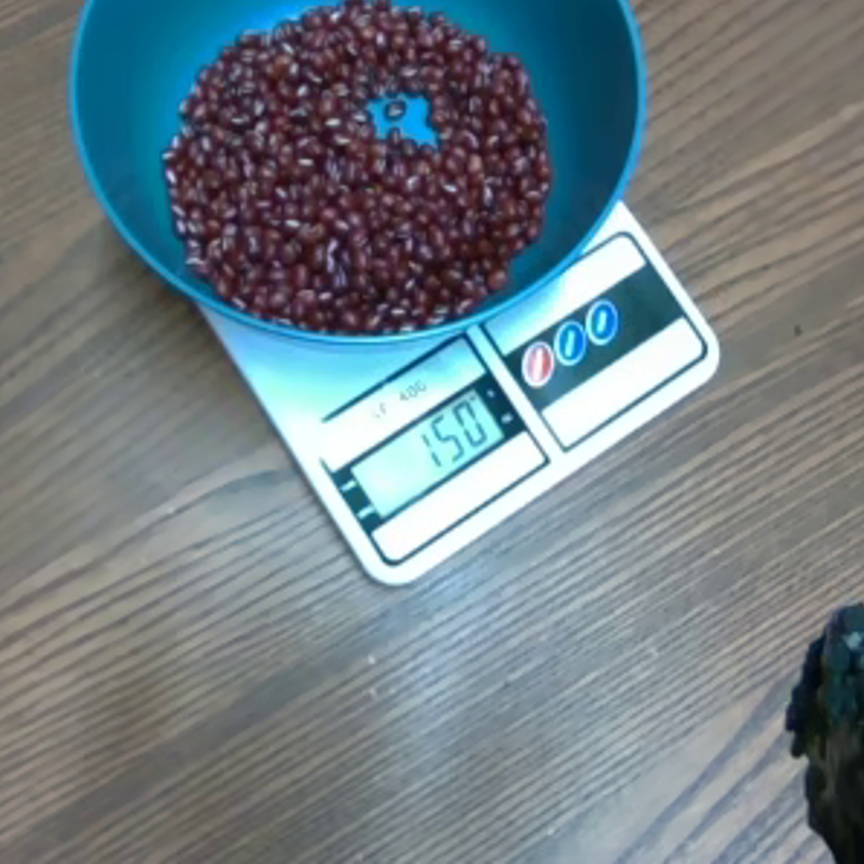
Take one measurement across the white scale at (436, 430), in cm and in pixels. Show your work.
Physical size ≈ 15.1 cm
Edges: (297, 456), (646, 238)
Apparent size = √((646 − 297)² + (456 − 238)²) = 411 px
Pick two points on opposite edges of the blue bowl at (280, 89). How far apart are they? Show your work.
Physical size ≈ 16.9 cm
Edges: (71, 89), (645, 89)
Apparent size = 645 − 71 = 574 px
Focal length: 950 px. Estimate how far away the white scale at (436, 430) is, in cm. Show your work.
Depth = focal length × physical size / apparent size = 950 × 15.1 / 411 = 34.9 cm
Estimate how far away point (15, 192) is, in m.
0.374
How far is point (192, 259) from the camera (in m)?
0.321
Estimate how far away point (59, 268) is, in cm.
36.6
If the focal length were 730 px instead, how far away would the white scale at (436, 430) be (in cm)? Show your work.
Depth = focal length × physical size / apparent size = 730 × 15.1 / 411 = 26.8 cm
